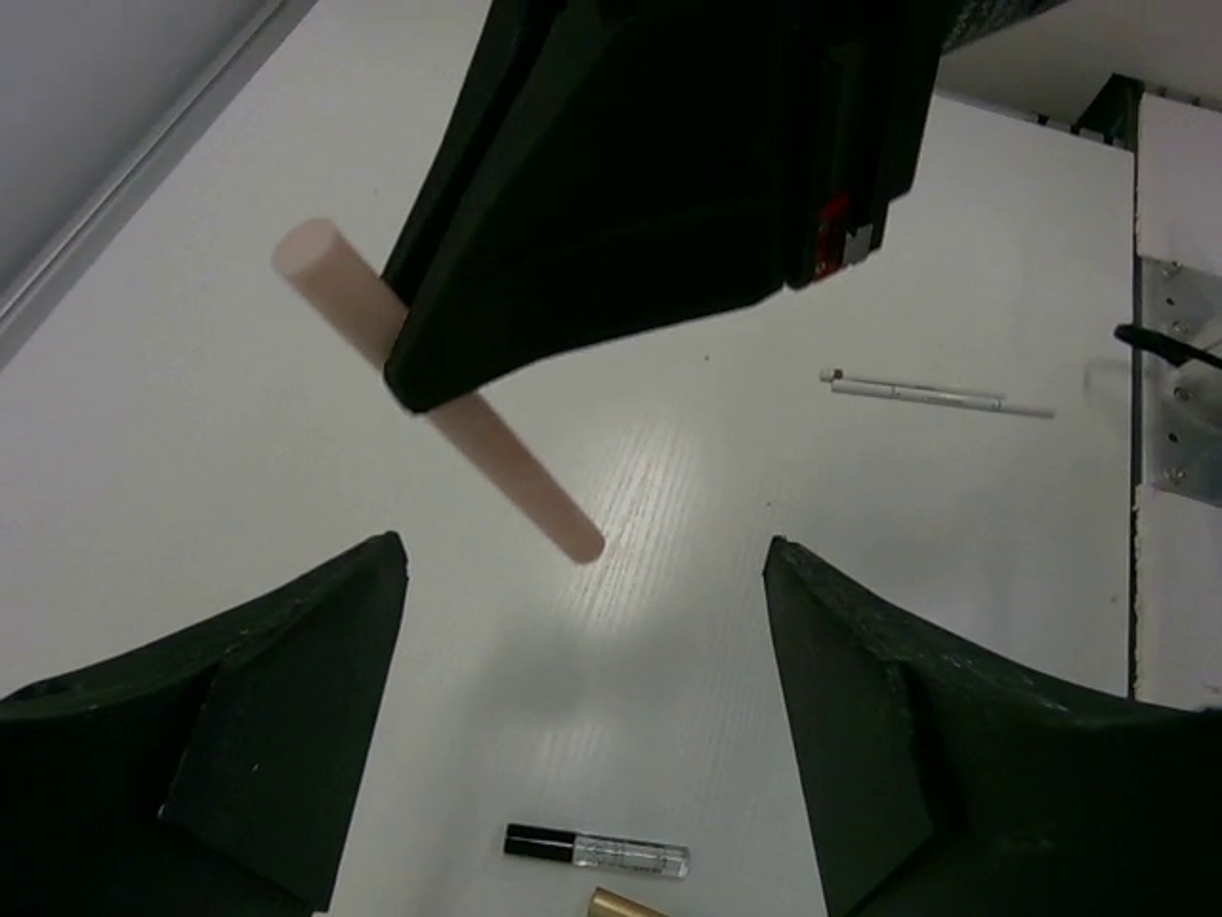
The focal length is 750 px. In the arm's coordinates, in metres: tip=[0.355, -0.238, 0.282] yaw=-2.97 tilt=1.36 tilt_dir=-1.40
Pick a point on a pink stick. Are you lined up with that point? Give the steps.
Pink stick: at (501, 455)
Going straight down, the gripper lands at: (597, 741)
Gap right in the image ≈ -0.019 m
Gap up in the image ≈ 0.029 m
Image right, in the arm's axes = (cos(yaw), sin(yaw)) = (cos(-2.97), sin(-2.97)) = (-0.985, -0.171)
Image up, in the arm's axes = (-sin(yaw), cos(yaw)) = (0.171, -0.985)
Move = gap right × image right + gap up × image up = -0.019 × (-0.985, -0.171) + 0.029 × (0.171, -0.985) = (0.024, -0.025) m
Target = tip + move = (0.355, -0.238) + (0.024, -0.025) = (0.379, -0.263) m
Length of the move = √(0.024² + (-0.025)²) = 0.035 m
Lined up (within 0.02 m)? 0.035 ≥ 0.02, so no
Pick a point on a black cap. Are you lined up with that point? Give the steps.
Black cap: at (541, 841)
Going straight down, the gripper lands at: (597, 741)
Gap right in the image ≈ -0.026 m
Gap up in the image ≈ -0.047 m
Image right, in the arm's axes = (cos(yaw), sin(yaw)) = (cos(-2.97), sin(-2.97)) = (-0.985, -0.171)
Image up, in the arm's axes = (-sin(yaw), cos(yaw)) = (0.171, -0.985)
Move = gap right × image right + gap up × image up = -0.026 × (-0.985, -0.171) + (-0.047) × (0.171, -0.985) = (0.018, 0.051) m
Target = tip + move = (0.355, -0.238) + (0.018, 0.051) = (0.373, -0.187) m
Length of the move = √(0.018² + 0.051²) = 0.054 m
Lined up (within 0.02 m)? 0.054 ≥ 0.02, so no
